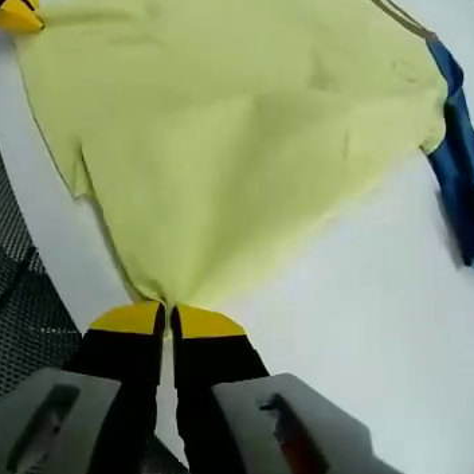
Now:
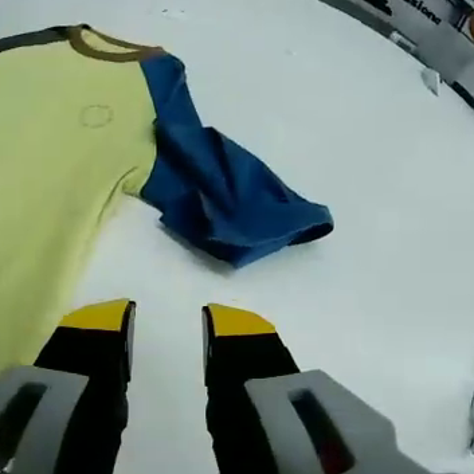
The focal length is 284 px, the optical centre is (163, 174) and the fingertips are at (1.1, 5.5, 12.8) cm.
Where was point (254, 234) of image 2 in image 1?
out of view
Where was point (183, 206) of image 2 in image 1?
[459, 187]
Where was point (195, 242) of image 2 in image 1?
[455, 224]
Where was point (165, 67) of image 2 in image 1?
[446, 57]
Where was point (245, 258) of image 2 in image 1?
out of view
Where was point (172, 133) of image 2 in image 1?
[460, 120]
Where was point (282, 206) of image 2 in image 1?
out of view
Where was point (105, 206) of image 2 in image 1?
[408, 150]
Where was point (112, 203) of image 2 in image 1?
[410, 151]
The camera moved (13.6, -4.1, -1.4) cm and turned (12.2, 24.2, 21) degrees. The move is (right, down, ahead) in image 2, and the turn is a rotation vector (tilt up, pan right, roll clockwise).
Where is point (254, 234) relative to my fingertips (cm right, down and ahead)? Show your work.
In image 1: out of view, so can't triangulate
Estimated depth ≈ 18.7 cm
Right of the camera ≈ 6.3 cm
Down from the camera ≈ 4.1 cm
From the fingertips = (right, down, depth) - fingertips = (6.3, 4.1, 18.7) - (1.1, 5.5, 12.8) = (5.2, -1.4, 5.9) cm
If I closed now, would that point be between the fingertips? no
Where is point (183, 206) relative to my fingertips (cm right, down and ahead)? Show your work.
In image 1: (459, 187)
Lens distortion: too large to triangulate
Estimated depth ≈ 21.2 cm
Right of the camera = (x - centre x) * depth / focal length = (183 - 163) * 21.2 / 284 = 1.5 cm
Down from the camera = (y - centre y) * depth / focal length = (206 - 174) * 21.2 / 284 = 2.4 cm
From the fingertips = (right, down, depth) - fingertips = (1.5, 2.4, 21.2) - (1.1, 5.5, 12.8) = (0.4, -3.1, 8.4) cm
If I closed now, would that point be between the fingertips? no
